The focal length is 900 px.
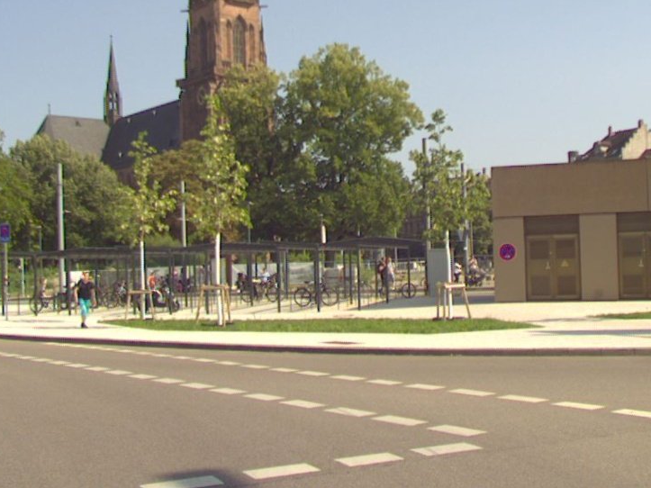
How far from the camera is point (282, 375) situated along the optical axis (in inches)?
465

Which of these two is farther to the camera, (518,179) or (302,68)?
(302,68)

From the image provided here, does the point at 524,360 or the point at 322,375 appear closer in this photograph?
the point at 322,375

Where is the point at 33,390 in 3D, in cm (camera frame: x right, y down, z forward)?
(-347, 169, 1078)

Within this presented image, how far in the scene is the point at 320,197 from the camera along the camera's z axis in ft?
250

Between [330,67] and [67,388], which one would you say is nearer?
[67,388]

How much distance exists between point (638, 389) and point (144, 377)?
6.18 m

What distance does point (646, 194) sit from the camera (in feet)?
95.5

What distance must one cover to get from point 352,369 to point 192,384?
2382 millimetres

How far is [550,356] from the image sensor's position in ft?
45.8

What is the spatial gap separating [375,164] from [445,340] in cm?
6109

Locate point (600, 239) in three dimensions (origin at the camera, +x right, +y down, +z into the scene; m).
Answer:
(9.04, -0.15, 29.47)

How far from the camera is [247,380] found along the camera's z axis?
11370 millimetres

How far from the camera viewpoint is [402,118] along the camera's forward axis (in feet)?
250

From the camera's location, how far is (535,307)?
29.0 metres

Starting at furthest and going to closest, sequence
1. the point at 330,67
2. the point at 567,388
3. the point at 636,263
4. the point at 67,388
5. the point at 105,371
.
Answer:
the point at 330,67 > the point at 636,263 > the point at 105,371 > the point at 67,388 > the point at 567,388

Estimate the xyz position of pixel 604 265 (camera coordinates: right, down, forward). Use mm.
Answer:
(9178, 683, 29394)

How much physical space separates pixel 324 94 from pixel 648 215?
4837 cm

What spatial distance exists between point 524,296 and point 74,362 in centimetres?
1886

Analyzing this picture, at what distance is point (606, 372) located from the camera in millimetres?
11310

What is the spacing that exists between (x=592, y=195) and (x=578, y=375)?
64.7 feet

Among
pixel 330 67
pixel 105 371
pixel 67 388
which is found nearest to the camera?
pixel 67 388

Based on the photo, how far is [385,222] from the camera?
76.8 meters
